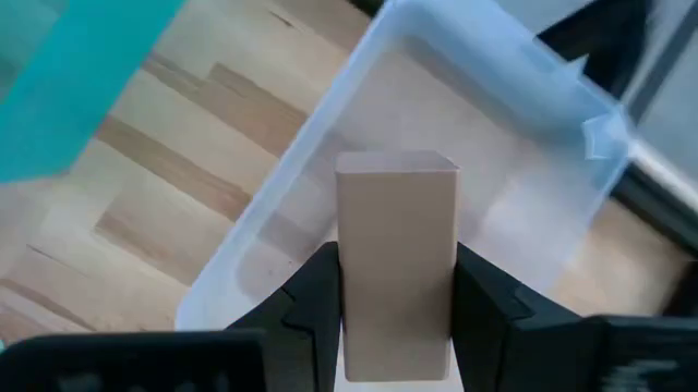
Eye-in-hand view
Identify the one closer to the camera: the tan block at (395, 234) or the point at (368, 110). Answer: The tan block at (395, 234), by the look of it.
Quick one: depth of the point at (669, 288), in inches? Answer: Maybe 9.7 in.
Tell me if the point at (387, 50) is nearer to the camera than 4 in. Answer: Nope
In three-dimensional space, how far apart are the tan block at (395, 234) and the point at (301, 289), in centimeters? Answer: ~2.6 cm
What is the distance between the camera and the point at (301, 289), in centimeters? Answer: Around 7.4 cm.
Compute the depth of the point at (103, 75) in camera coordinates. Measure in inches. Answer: Around 6.5 in.
